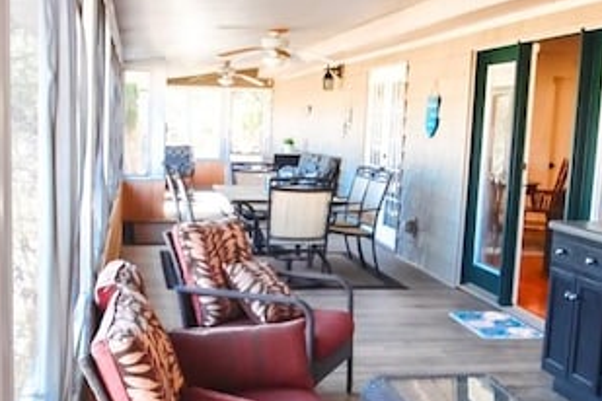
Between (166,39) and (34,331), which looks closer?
(34,331)

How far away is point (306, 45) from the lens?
36.0ft

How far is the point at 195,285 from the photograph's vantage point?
388cm

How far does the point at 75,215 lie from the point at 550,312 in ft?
9.29

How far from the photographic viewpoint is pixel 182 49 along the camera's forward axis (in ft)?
35.8

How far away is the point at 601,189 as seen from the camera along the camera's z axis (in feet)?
17.9

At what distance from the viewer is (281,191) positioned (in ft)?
24.6

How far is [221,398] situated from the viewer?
241 centimetres

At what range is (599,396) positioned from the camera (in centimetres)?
409

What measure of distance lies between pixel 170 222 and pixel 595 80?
6.91 metres

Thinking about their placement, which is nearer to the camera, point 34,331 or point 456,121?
point 34,331

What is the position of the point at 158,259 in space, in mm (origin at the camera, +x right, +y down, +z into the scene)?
(-1473, 621, 8488)

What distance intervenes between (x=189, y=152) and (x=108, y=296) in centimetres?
1215

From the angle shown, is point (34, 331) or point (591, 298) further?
point (591, 298)

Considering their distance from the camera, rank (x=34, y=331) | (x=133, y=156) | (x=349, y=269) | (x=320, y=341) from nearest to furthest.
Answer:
(x=34, y=331) < (x=320, y=341) < (x=349, y=269) < (x=133, y=156)

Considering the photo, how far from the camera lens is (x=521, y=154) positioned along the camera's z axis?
21.5 feet

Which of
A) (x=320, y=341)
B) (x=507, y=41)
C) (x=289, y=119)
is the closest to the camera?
(x=320, y=341)

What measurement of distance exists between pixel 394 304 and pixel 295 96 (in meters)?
8.70

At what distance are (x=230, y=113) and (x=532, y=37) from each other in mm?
11316

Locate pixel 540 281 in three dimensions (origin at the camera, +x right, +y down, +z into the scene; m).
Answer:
(2.28, 0.77, 7.69)

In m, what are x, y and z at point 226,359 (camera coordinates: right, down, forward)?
(-0.28, 0.60, 3.07)

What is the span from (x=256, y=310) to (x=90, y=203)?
1477mm

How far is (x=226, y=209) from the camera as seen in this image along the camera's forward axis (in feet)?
32.5
